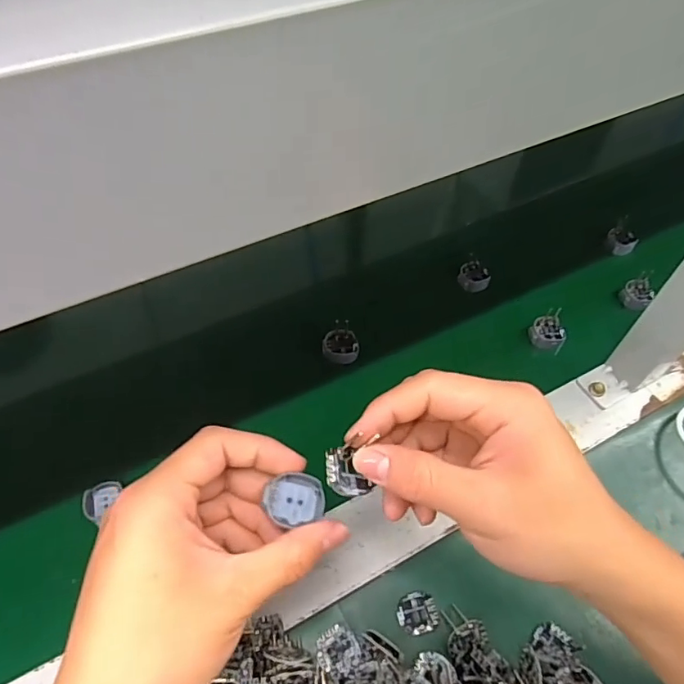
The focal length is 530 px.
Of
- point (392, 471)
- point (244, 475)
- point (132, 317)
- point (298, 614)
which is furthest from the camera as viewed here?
point (132, 317)

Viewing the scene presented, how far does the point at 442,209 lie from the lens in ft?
4.199

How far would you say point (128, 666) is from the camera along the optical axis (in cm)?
18.9

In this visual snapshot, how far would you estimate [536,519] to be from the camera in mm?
210

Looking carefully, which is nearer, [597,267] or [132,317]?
[597,267]

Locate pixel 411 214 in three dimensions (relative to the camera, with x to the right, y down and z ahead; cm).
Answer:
(16.8, -30.9, 128.6)

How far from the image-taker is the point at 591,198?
67.9 centimetres

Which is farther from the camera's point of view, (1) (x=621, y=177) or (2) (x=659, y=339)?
(1) (x=621, y=177)

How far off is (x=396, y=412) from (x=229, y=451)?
76mm

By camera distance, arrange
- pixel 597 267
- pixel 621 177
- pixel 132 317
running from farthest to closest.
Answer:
pixel 132 317
pixel 621 177
pixel 597 267

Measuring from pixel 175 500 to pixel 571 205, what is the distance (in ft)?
2.190

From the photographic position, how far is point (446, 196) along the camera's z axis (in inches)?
49.91

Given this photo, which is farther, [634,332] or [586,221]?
[586,221]

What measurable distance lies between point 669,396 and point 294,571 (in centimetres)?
32.7

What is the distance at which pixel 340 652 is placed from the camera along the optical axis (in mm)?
283

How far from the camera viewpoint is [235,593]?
211 millimetres

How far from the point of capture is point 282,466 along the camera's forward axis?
0.807ft

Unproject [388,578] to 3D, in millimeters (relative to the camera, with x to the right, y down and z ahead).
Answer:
(29, 147, 328)

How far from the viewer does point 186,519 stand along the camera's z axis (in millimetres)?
213

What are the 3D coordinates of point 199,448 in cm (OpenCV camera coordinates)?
(-6.1, 4.6, 22.8)

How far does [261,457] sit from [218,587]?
57 mm

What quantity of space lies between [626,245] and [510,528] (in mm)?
388
